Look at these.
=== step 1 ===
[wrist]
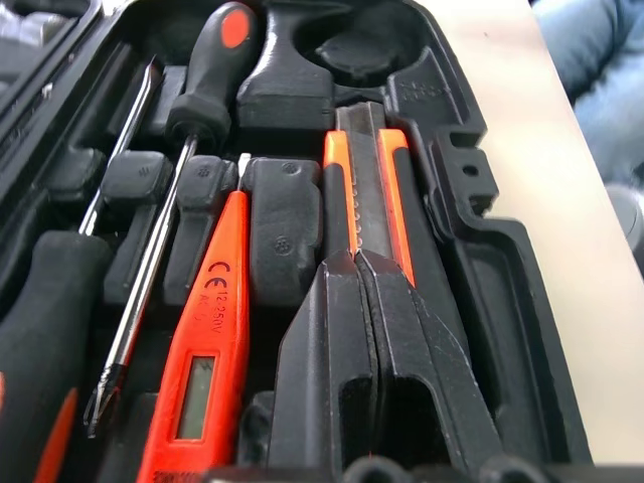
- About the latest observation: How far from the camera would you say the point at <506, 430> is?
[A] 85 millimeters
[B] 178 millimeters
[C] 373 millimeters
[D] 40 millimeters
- [A] 85 millimeters
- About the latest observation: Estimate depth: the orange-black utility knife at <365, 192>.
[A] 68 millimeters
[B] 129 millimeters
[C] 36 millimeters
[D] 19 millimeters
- [B] 129 millimeters
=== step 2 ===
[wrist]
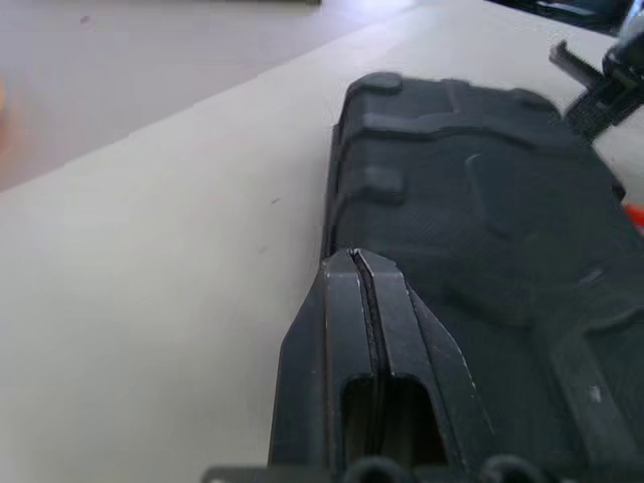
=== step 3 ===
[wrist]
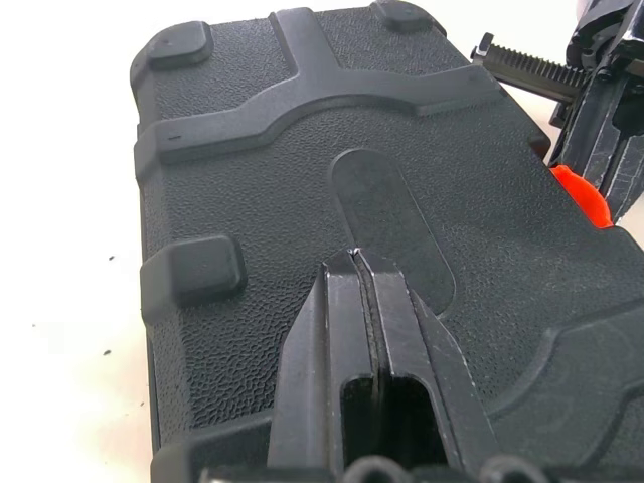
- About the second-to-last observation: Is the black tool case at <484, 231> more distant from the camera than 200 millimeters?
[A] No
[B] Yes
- [A] No
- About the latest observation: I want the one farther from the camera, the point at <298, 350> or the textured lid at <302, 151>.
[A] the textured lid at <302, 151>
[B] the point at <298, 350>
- [A] the textured lid at <302, 151>
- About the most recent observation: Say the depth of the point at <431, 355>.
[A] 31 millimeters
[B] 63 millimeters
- [B] 63 millimeters
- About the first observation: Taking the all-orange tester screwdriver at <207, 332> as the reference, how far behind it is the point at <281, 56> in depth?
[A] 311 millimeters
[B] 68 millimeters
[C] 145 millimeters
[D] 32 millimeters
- [B] 68 millimeters
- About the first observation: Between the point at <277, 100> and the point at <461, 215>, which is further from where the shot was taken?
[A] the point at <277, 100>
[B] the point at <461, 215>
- [A] the point at <277, 100>
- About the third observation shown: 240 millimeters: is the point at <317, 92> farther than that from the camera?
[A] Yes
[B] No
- [B] No
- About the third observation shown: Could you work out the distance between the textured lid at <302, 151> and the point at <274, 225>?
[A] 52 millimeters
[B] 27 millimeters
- [B] 27 millimeters
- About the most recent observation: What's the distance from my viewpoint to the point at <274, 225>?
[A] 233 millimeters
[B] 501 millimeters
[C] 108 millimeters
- [C] 108 millimeters
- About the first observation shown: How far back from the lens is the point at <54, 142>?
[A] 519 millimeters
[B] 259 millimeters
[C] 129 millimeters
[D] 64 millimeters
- [C] 129 millimeters
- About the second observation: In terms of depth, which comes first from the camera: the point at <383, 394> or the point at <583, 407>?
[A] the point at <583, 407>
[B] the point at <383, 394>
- [B] the point at <383, 394>
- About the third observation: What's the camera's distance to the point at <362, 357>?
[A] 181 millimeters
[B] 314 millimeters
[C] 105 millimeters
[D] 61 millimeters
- [D] 61 millimeters
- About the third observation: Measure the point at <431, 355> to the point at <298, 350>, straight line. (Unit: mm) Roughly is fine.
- 21 millimeters
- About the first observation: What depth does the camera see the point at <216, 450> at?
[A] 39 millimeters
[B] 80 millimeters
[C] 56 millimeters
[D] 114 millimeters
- [B] 80 millimeters
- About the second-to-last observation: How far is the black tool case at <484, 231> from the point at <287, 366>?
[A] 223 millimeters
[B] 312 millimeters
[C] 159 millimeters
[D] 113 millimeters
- [D] 113 millimeters
